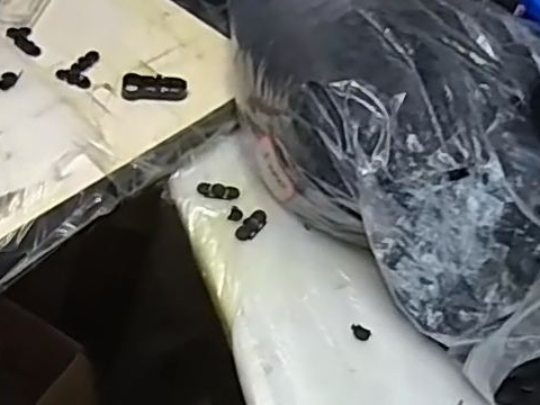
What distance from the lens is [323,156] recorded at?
0.394 meters

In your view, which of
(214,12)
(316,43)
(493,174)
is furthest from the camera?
(214,12)

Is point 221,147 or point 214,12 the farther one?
point 214,12

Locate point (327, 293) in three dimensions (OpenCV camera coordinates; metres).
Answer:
(0.036, 0.060, 0.421)

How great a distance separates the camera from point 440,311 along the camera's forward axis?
1.286ft

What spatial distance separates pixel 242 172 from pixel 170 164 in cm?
5.3

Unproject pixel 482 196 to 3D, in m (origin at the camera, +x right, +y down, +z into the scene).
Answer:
(0.118, -0.002, 0.386)

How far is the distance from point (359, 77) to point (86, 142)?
195 mm

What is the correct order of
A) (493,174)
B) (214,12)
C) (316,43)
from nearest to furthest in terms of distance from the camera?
(493,174)
(316,43)
(214,12)

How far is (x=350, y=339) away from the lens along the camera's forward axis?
0.400 metres

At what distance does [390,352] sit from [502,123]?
0.162 m

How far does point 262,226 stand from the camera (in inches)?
17.51

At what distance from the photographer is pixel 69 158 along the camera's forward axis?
440 millimetres

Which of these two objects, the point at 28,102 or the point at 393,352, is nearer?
the point at 393,352

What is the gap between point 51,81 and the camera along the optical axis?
1.608 feet

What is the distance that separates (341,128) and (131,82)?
7.62 inches

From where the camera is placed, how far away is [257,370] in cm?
37.3

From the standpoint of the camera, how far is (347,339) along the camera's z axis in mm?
399

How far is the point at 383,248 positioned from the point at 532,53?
19.4 cm

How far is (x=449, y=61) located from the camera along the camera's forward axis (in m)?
0.434

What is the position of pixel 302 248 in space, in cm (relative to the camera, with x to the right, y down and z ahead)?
(2.0, 3.2, 44.1)

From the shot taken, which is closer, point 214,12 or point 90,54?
point 90,54

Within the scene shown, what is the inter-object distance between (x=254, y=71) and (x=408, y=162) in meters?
0.140
